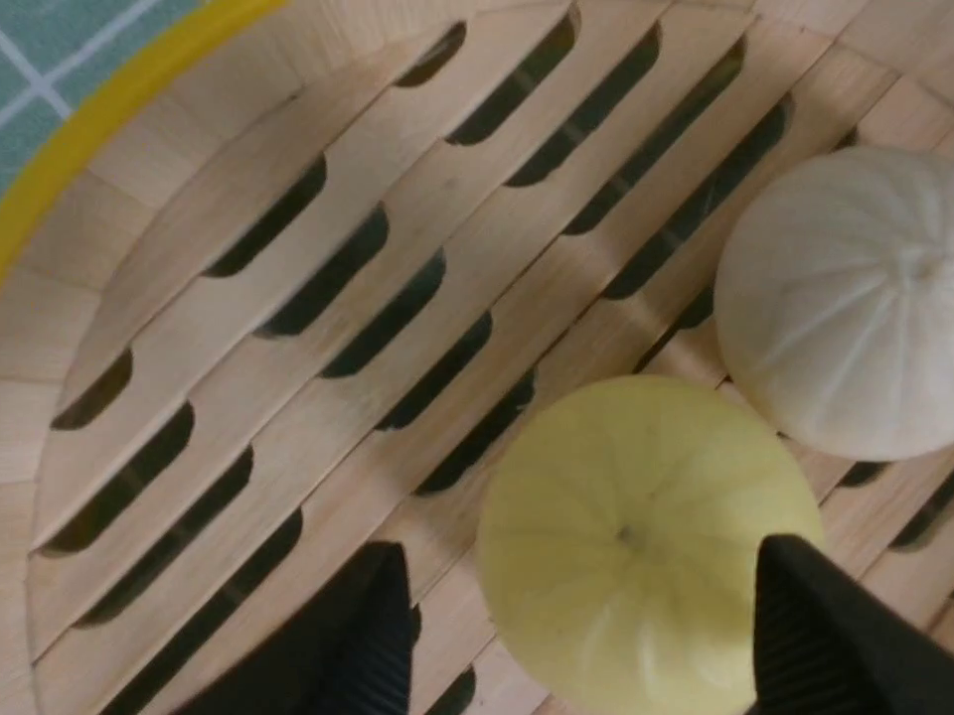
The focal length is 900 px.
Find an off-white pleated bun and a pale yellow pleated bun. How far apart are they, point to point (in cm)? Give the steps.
Off-white pleated bun: pixel (881, 298), depth ≈ 13.7 cm
Pale yellow pleated bun: pixel (644, 536), depth ≈ 13.3 cm
Difference in the image plane ≈ 5.1 cm
Depth difference = 13.7 - 13.3 = 0.4 cm
Total distance = √(difference in the image plane² + depth difference²) = √(5.1² + 0.4²) = 5.1 cm
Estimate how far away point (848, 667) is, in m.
0.086
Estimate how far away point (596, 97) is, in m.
0.178
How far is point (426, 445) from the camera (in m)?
0.168
